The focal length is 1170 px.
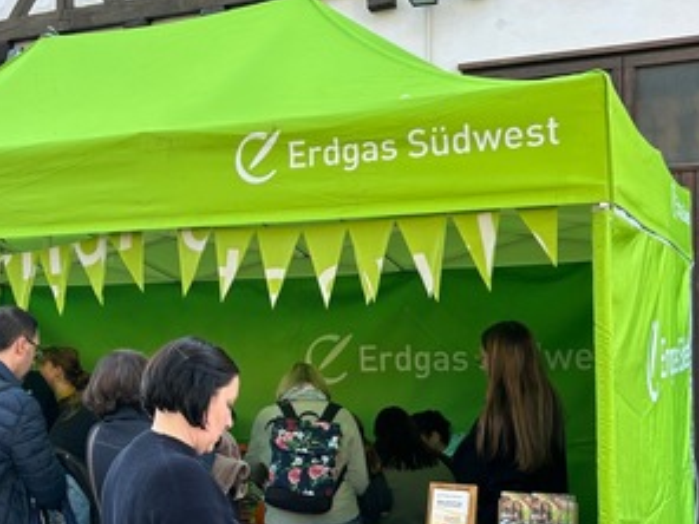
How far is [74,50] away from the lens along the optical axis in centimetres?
528

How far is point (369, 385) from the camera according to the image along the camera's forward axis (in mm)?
6663

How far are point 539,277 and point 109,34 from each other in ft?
8.22

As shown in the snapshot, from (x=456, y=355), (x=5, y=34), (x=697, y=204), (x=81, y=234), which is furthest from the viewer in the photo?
(x=5, y=34)

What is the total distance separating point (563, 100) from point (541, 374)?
1.37m

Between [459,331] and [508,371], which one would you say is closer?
[508,371]

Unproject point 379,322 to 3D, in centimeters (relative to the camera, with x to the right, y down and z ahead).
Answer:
(16, 34, 665)

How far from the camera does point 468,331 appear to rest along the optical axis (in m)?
6.45

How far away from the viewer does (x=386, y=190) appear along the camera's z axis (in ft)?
11.6

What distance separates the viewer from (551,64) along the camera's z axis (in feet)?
27.8

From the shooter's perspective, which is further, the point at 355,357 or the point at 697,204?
the point at 697,204

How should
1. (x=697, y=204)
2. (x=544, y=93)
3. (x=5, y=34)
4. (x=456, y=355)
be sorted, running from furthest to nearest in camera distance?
1. (x=5, y=34)
2. (x=697, y=204)
3. (x=456, y=355)
4. (x=544, y=93)

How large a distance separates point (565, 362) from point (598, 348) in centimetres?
291

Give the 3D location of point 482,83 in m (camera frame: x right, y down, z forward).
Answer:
(0.40, -0.54, 3.72)

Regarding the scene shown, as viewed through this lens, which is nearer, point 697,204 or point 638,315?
point 638,315

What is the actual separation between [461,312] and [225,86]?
2.53 meters

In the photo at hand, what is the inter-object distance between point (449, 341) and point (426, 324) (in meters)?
0.16

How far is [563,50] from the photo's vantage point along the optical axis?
27.6ft

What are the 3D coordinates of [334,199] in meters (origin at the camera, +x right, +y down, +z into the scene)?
(-0.05, -0.19, 3.60)

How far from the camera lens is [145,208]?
12.6ft

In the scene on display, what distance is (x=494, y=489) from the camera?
435 cm

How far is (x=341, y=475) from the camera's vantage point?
4.77 metres

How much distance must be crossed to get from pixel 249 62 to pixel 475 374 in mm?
2504
